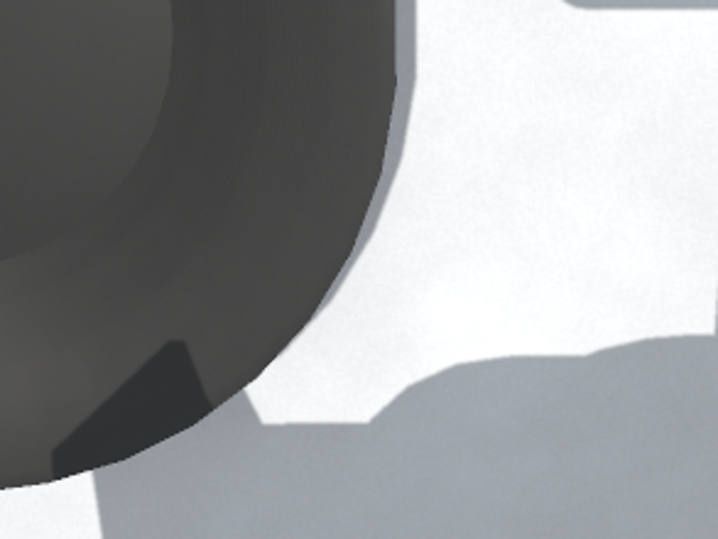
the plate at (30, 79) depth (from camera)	233 mm
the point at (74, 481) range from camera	271 mm
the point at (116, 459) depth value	247 mm
